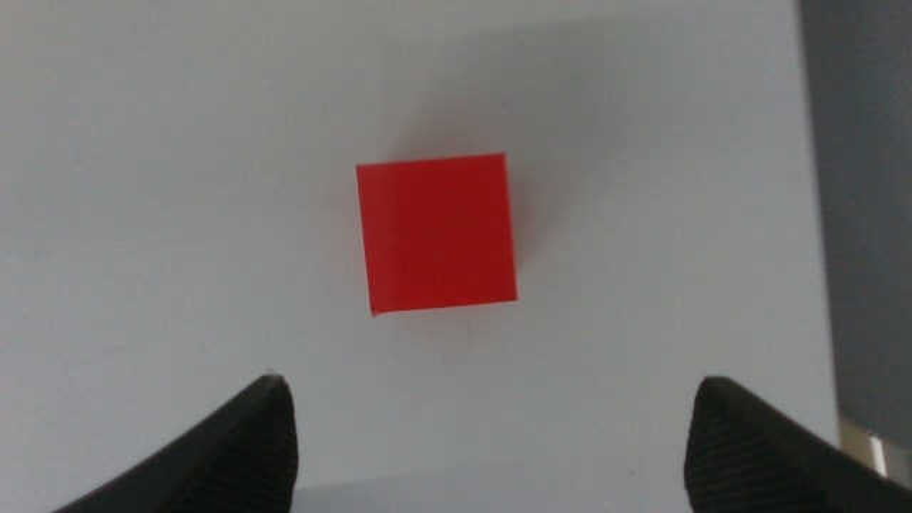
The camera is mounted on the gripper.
Input: Determine if the end effector, advanced 30 cm along its pointing direction, would still be short of the red cube at (436, 232).
a: Yes
b: No
Output: b: No
Input: What's the left-right separation from the fingertips to the red cube at (436, 232) (cm)?
Output: left by 1.4 cm
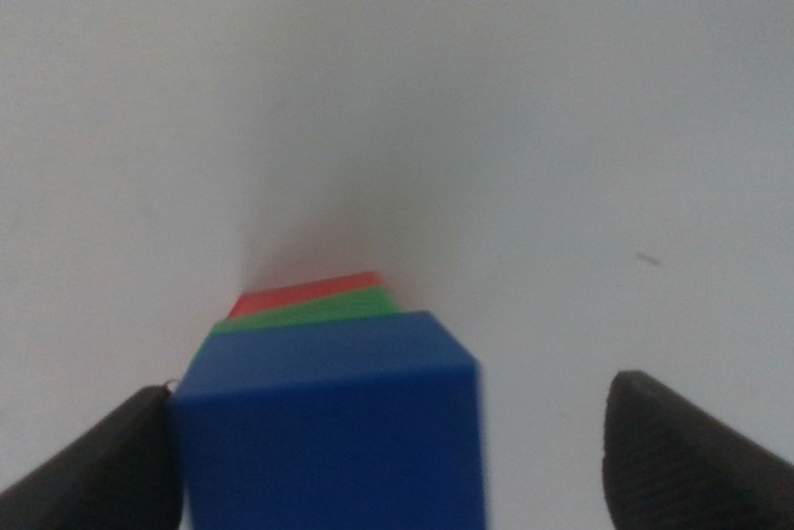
Input: What's the left-right separation from the fingertips to the blue cube at (331, 429) (cm)?
Output: left by 1.1 cm
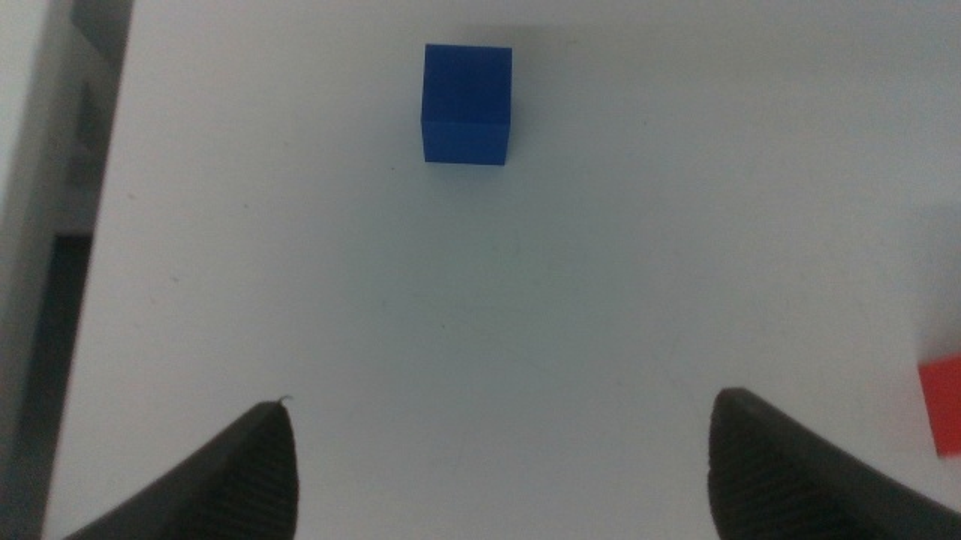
Input: What's the left-right separation from the fingertips to the blue cube at (466, 102) (cm)?
Output: left by 1.1 cm
